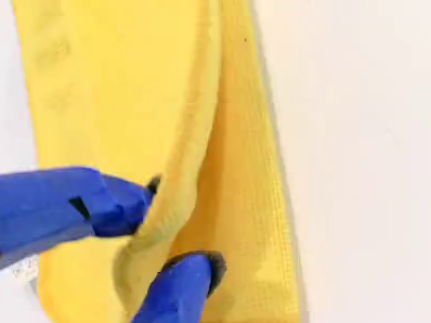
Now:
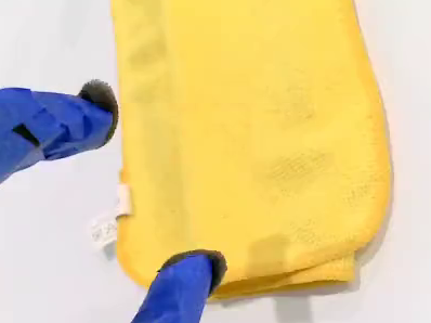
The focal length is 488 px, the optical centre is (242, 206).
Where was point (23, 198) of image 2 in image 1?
out of view
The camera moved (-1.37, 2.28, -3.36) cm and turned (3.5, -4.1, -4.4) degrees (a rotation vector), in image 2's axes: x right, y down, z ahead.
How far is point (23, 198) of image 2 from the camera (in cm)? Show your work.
Same point in image 1: out of view, so can't triangulate
Estimated depth ≈ 36.5 cm
